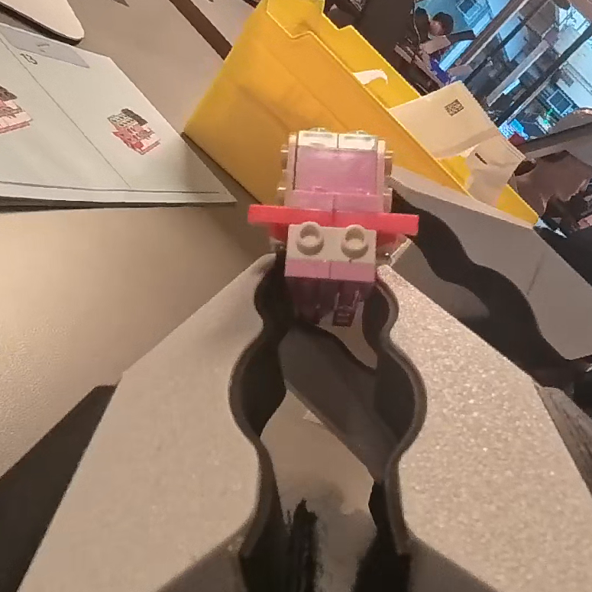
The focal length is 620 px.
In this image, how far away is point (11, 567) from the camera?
0.069 m

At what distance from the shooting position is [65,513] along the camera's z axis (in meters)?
0.075

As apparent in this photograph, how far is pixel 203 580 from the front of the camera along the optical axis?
66 millimetres

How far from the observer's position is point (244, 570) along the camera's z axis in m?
0.068

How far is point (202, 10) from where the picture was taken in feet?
2.216

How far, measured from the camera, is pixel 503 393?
91 mm
